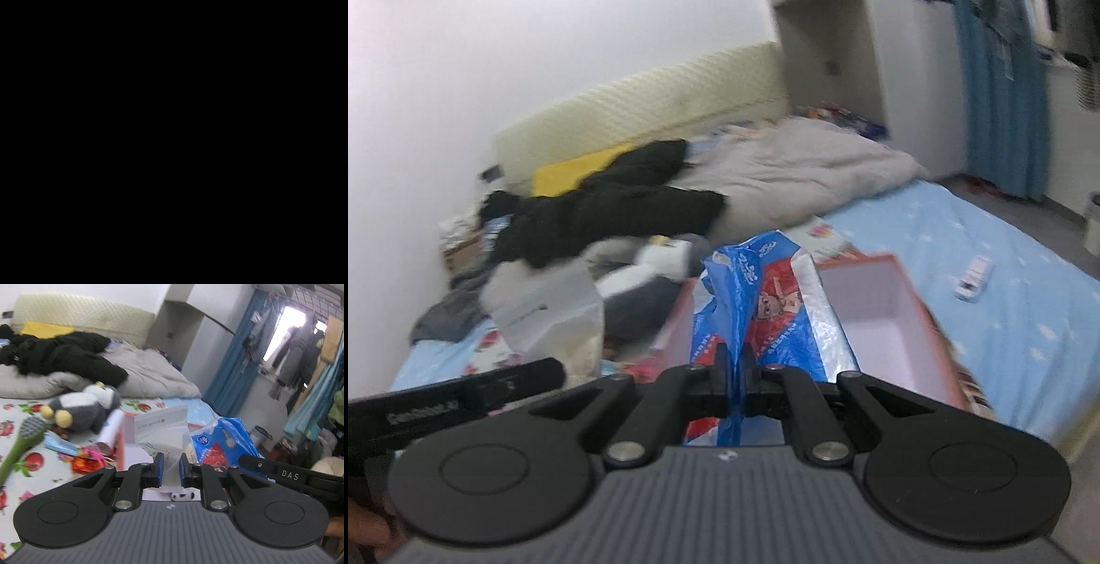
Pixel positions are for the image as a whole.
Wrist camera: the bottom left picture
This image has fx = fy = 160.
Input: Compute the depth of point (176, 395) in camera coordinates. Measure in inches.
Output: approximately 39.4 inches
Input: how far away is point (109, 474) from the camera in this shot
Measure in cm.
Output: approximately 8.3 centimeters
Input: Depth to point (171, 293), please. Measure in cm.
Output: approximately 160.0 centimeters
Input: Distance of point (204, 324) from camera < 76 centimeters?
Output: no
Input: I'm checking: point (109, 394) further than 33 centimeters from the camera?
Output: yes
